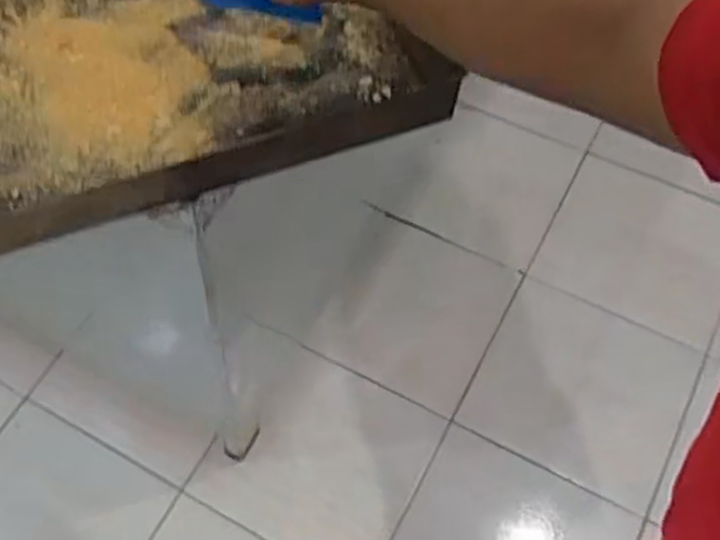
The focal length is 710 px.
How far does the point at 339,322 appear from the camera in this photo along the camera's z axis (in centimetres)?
151.0

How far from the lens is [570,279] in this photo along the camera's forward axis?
162.2 centimetres

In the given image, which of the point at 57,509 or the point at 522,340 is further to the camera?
the point at 522,340

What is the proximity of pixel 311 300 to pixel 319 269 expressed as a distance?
0.070 meters

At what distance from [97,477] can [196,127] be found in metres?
0.892

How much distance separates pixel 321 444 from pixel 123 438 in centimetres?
39.1

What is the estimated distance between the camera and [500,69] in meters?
0.516

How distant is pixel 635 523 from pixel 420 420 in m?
0.429

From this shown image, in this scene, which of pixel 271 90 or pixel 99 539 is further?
pixel 99 539

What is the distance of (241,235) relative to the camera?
1457 mm

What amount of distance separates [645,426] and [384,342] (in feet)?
1.741

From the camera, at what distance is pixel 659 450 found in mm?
1440

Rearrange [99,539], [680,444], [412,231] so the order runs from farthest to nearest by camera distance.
[412,231] > [680,444] > [99,539]

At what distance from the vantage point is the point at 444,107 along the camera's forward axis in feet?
2.251

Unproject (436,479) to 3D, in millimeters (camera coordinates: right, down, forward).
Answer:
(145, 412, 1395)

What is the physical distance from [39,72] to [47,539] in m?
0.922

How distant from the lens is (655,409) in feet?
4.893

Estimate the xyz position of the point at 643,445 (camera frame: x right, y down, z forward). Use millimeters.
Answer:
(540, 348, 1448)

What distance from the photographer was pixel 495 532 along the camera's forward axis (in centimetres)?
134.9

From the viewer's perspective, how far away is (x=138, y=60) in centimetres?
74.4

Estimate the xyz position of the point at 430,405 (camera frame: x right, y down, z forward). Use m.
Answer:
(0.138, 0.283, 1.482)

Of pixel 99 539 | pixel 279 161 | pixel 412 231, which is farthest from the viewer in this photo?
pixel 412 231

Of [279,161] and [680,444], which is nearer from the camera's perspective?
[279,161]
